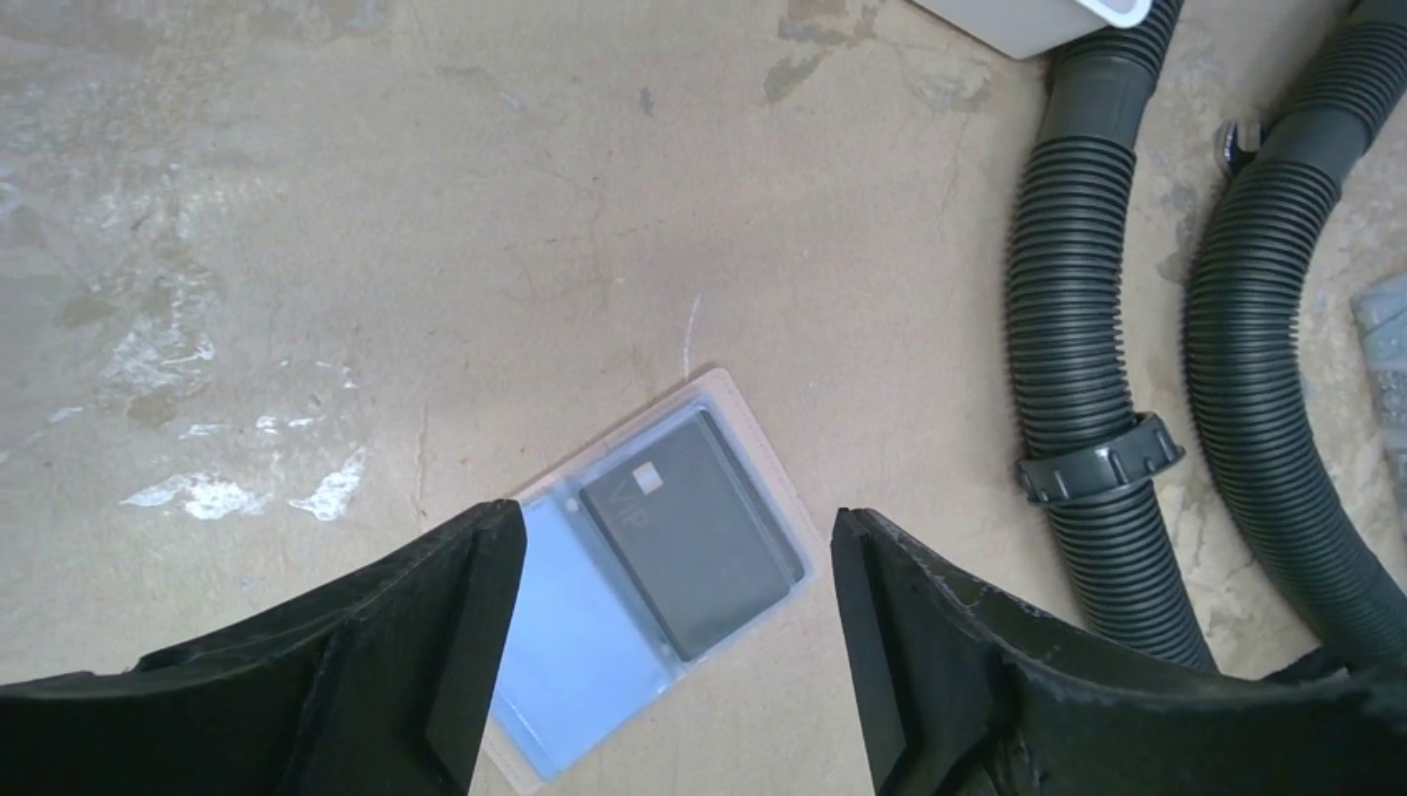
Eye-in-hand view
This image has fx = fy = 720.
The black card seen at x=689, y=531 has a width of 2.3 inches.
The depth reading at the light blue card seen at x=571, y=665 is 11.3 inches.
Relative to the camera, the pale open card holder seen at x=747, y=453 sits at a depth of 12.0 inches.
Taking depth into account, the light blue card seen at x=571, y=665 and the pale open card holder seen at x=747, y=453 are 4.4 inches apart.
